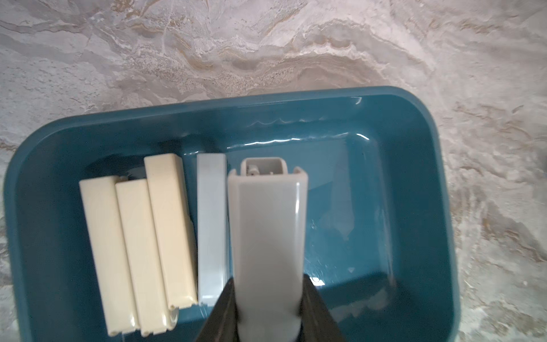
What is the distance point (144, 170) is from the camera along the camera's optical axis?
0.201 meters

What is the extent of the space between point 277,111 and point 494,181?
327 millimetres

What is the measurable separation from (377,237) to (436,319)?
3.30 inches

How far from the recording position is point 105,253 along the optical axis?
16.7cm

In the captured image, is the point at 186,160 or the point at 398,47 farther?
the point at 398,47

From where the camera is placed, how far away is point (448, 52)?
0.253 meters

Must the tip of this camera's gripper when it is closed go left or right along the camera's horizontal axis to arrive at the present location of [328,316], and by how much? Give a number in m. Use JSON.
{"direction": "right", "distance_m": 0.021}

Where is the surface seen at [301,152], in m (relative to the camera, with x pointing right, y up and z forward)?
(0.037, 0.022, 0.222)

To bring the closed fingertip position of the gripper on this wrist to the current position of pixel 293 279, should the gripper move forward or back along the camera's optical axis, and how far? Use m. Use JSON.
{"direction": "back", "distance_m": 0.028}

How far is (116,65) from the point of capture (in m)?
0.204

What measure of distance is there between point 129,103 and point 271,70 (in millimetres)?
158

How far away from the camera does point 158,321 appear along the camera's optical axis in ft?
0.567

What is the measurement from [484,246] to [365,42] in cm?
30.6

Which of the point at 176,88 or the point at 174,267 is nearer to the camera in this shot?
the point at 174,267

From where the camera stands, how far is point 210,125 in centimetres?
17.8

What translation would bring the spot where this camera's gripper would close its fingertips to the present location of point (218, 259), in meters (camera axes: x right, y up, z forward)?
(-0.048, -0.025, 0.084)

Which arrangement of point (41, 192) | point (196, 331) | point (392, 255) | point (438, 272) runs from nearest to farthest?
point (41, 192) < point (438, 272) < point (196, 331) < point (392, 255)

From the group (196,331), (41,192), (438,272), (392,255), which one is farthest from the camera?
(392,255)

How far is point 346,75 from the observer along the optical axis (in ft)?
0.761

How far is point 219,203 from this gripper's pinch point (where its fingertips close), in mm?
98

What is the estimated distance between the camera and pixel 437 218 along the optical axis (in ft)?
0.579

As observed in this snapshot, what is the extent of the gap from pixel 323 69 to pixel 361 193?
148 millimetres

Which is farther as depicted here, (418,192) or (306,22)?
(306,22)

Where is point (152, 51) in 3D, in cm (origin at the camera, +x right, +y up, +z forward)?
(-12.7, 12.5, 20.8)

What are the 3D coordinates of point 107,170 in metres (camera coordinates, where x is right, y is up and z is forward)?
(-0.164, 0.003, 0.194)

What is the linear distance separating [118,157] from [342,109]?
0.744 feet

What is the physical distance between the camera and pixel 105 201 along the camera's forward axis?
167 mm
